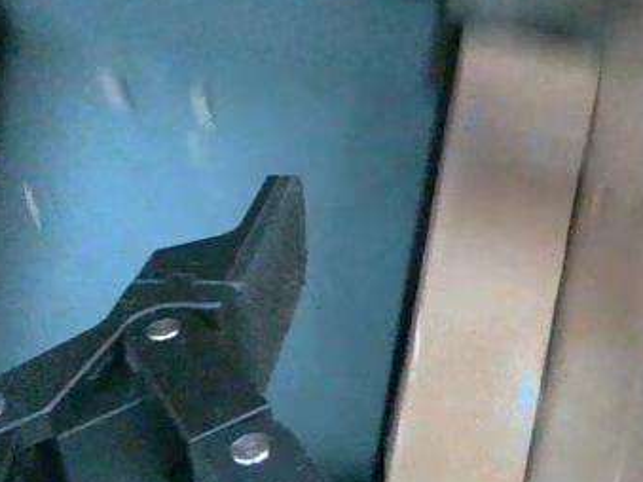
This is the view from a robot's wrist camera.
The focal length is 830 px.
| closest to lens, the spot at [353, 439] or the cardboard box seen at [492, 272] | the cardboard box seen at [492, 272] |
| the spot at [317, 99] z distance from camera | 342 mm |
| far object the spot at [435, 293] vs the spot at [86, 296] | the spot at [86, 296] |
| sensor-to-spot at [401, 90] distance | 336 mm |
